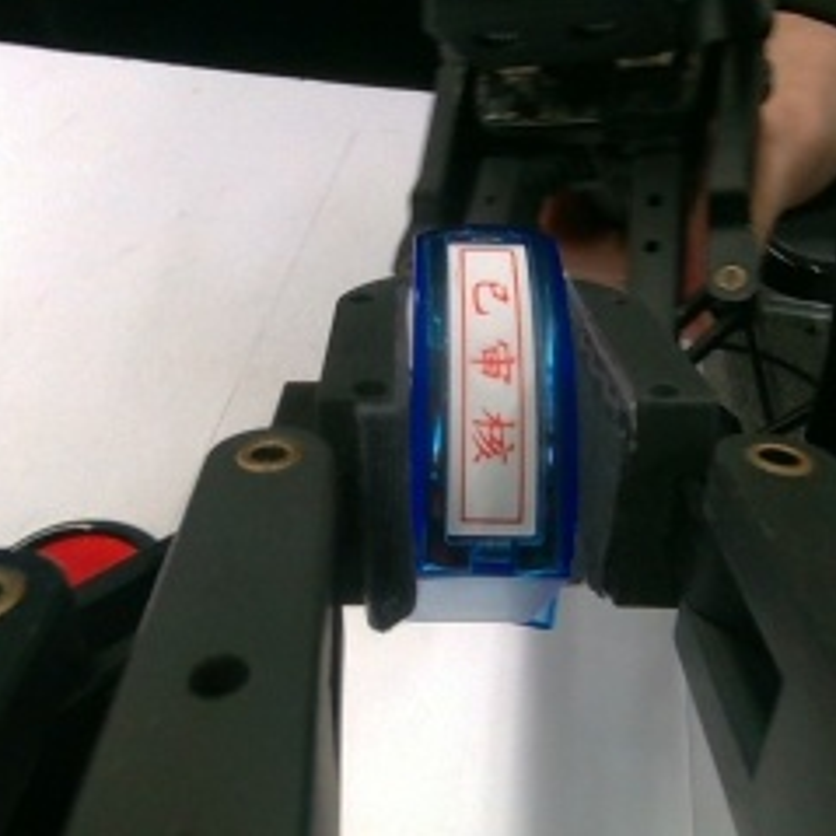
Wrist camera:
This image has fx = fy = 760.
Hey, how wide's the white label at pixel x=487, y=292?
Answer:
approximately 1.2 centimeters
